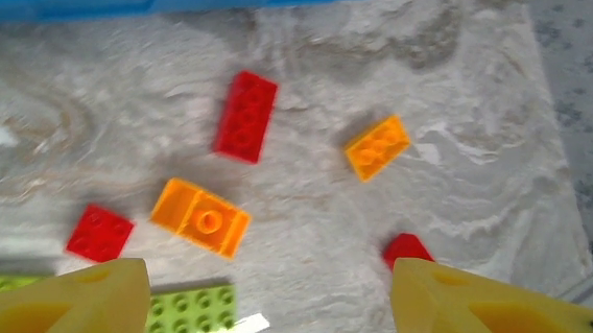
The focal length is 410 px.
Query: To move the lime green brick at pixel [188, 314] off the picture by the shortest route, should it be slid right or left?
Result: Left
Query: Suppose a calibration error shifted a marker from the lime green brick at pixel [188, 314] to the orange-yellow brick at pixel [376, 147]. In which direction is the shift, left or right?
Result: Right
